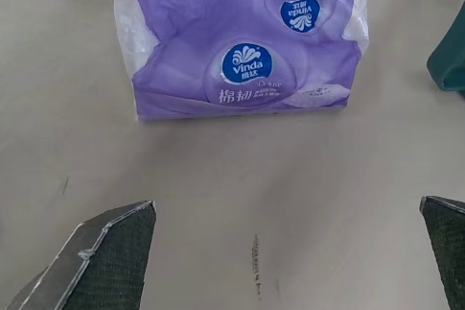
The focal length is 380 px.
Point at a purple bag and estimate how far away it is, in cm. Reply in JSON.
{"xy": [266, 37], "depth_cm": 18.6}
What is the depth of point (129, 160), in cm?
19.6
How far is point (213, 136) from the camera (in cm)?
20.5
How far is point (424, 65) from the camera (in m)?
0.245
